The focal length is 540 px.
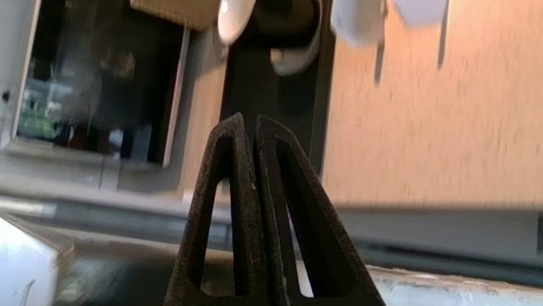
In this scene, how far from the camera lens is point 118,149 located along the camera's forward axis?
103.1 centimetres

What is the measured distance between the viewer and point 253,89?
80.7 cm

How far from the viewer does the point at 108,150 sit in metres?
1.022

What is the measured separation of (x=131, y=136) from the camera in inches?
40.97

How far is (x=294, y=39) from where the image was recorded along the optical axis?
0.680 meters

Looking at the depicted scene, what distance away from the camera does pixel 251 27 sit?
0.641 m

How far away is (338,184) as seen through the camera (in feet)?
1.967
